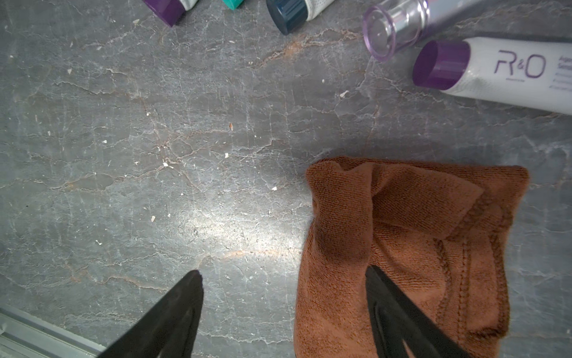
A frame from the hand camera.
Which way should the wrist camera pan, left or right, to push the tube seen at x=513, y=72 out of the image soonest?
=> left
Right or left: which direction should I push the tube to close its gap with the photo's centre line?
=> left
